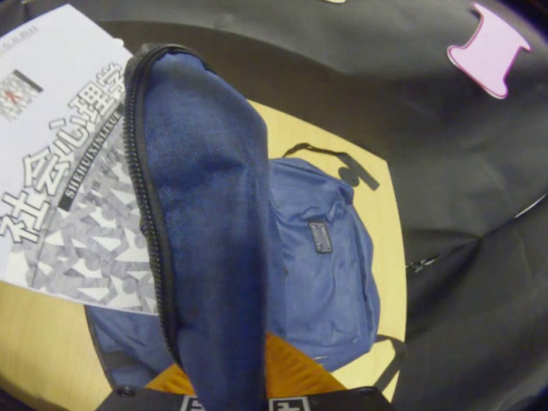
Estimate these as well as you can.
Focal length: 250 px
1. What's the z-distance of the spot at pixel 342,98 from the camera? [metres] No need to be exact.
0.53 meters
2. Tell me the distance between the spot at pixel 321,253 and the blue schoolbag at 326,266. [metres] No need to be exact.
0.02 meters
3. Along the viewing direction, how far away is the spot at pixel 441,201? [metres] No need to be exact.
0.64 meters
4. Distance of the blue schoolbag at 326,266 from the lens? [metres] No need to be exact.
0.31 meters
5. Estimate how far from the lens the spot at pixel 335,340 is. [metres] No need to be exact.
0.26 meters
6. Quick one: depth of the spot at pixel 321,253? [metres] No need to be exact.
0.32 meters
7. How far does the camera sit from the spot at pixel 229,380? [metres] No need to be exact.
0.06 meters
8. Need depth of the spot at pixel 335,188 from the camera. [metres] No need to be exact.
0.38 meters
